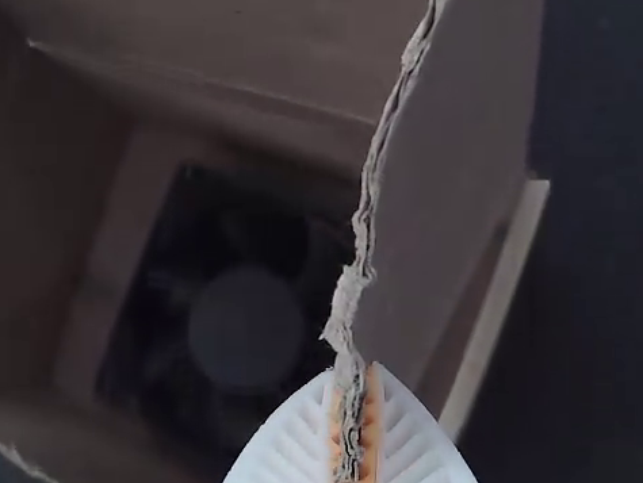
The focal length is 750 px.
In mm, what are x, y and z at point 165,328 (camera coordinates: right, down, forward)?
(-60, 33, 282)

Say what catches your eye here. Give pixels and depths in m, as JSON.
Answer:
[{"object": "cooling fan", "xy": [240, 329], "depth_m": 0.265}]

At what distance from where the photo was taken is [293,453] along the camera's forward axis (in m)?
0.12

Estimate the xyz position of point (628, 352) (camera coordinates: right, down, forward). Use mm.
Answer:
(111, 40, 249)

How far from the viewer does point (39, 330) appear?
286mm

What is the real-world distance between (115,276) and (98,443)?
0.07 metres

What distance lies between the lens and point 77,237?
293mm

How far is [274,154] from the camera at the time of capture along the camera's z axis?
269mm

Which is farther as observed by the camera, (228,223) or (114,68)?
(228,223)

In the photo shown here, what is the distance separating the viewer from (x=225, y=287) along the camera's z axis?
268mm

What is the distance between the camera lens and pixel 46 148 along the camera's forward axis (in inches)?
10.22

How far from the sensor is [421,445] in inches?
4.67

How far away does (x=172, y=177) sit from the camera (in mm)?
295

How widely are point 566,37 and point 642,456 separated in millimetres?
162

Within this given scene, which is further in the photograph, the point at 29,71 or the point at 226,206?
the point at 226,206

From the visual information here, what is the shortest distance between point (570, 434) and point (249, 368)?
11.9 cm

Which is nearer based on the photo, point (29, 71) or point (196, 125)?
point (29, 71)

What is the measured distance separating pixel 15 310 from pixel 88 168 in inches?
2.53
